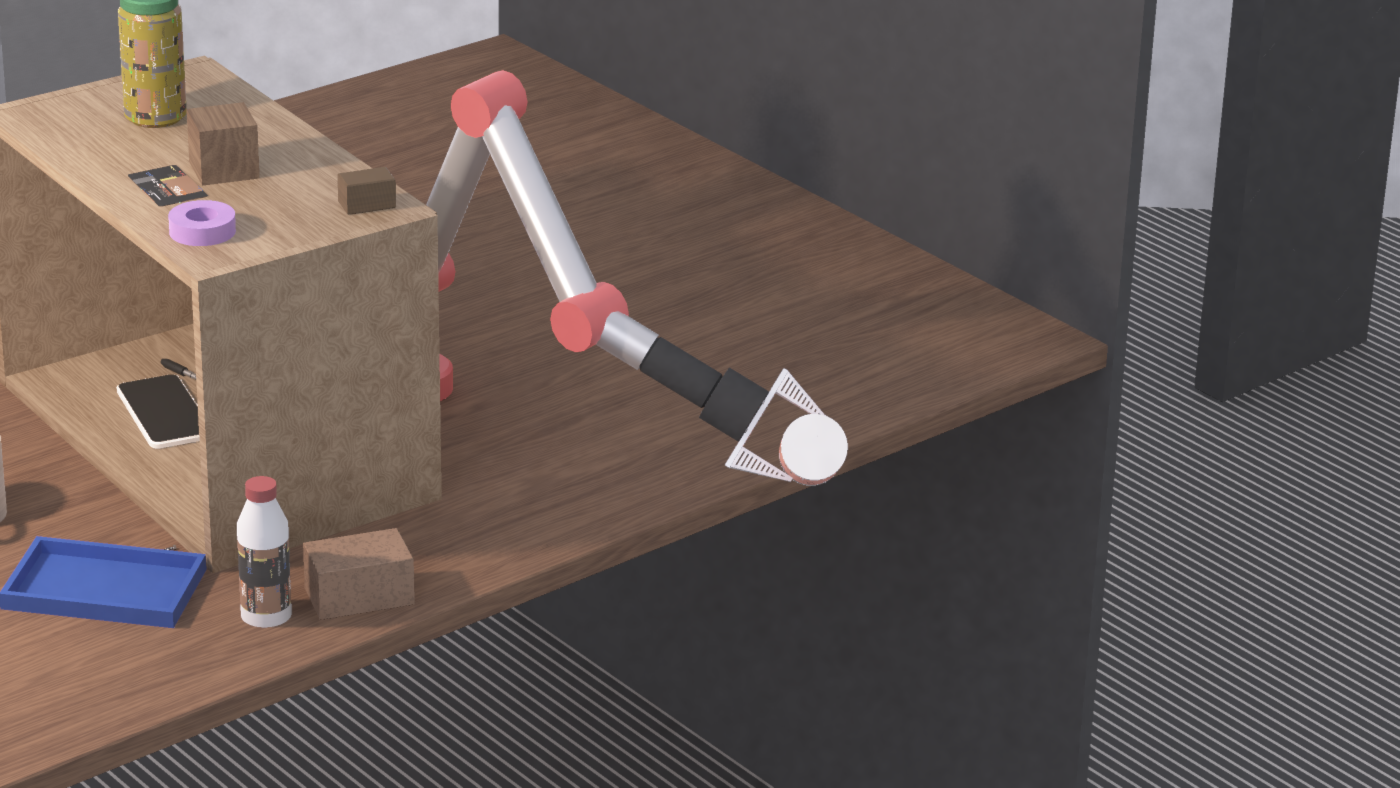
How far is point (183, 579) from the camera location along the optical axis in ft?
11.725

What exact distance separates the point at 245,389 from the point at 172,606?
0.226 meters

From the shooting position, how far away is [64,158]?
367.6cm

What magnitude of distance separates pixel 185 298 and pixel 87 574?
1.744ft

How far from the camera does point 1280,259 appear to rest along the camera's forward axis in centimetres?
582.7

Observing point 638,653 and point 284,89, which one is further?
point 284,89

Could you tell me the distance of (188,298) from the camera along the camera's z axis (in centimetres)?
402.4

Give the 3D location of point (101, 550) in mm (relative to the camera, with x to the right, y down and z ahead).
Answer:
(-608, 159, 3599)

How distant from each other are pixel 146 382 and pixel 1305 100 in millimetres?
2444

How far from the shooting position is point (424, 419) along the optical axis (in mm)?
3674

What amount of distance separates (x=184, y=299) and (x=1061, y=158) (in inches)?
39.77

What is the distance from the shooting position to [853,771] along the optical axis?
471.5 cm

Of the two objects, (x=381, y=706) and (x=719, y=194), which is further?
(x=381, y=706)

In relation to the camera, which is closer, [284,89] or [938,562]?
[938,562]

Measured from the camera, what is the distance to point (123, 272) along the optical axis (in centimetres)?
395.8

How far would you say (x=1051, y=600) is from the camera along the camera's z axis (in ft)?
14.072

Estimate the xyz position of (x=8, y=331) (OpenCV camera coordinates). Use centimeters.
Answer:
(-76.1, -6.9, 390.0)
